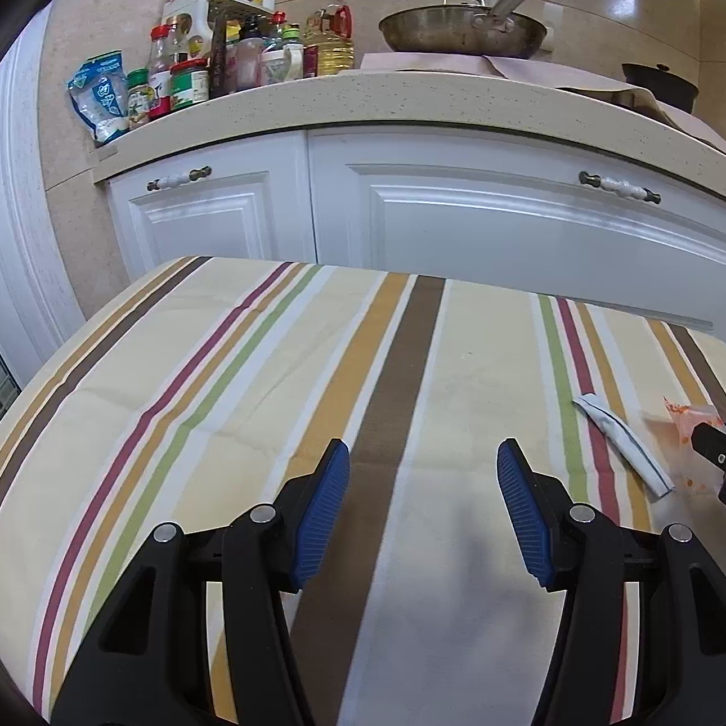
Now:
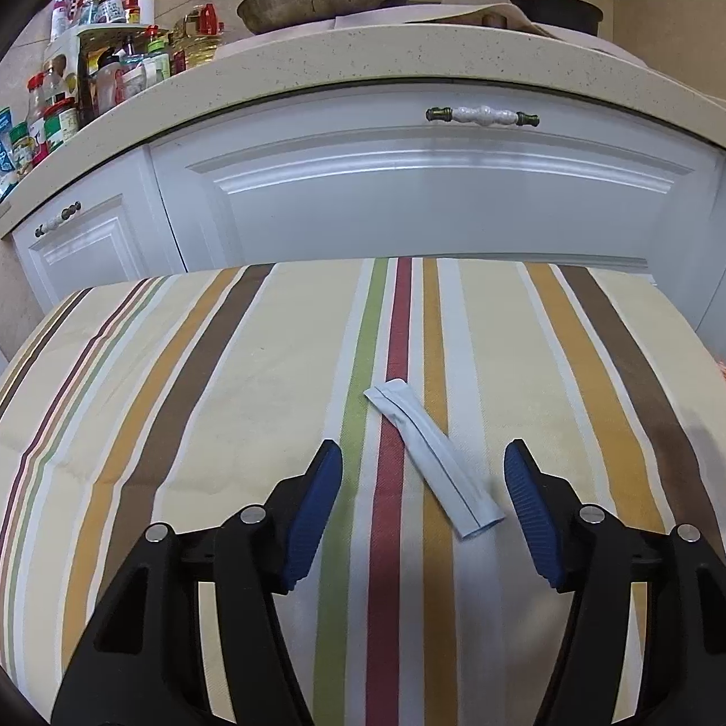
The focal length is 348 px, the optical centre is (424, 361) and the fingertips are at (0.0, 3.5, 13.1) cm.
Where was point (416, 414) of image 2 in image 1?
[616, 419]
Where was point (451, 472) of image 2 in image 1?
[651, 460]
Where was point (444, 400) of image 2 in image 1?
[623, 413]
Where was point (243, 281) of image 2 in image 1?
[420, 288]
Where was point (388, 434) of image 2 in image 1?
[593, 431]
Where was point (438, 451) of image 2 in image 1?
[641, 446]
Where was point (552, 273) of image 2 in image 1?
[665, 329]
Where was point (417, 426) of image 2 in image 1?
[618, 427]
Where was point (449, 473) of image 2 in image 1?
[650, 460]
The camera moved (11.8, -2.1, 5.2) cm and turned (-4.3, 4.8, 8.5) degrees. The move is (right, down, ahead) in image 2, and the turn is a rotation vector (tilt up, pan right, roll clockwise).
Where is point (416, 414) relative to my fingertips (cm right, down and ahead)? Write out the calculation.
In image 1: (616, 419)
Lens distortion: too large to triangulate
Depth ≈ 16.7 cm
Right of the camera = (x − centre x) × depth ÷ focal length = (416 − 424) × 16.7 ÷ 348 = -0.4 cm
Down from the camera = (y − centre y) × depth ÷ focal length = (414 − 361) × 16.7 ÷ 348 = 2.5 cm
From the fingertips = (right, down, depth) − fingertips = (-0.4, 2.5, 16.7) − (0.0, 3.5, 13.1) = (-0.4, -1.0, 3.6) cm
If I closed now, would that point be between the fingertips? no
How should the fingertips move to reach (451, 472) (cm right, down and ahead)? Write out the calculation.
In image 1: (651, 460)
Lens distortion: too large to triangulate
Depth ≈ 14.2 cm
Right of the camera ≈ 1.1 cm
Down from the camera ≈ 4.7 cm
From the fingertips = (right, down, depth) − fingertips = (1.1, 4.7, 14.2) − (0.0, 3.5, 13.1) = (1.1, 1.2, 1.1) cm
If I closed now, would that point be between the fingertips? maybe
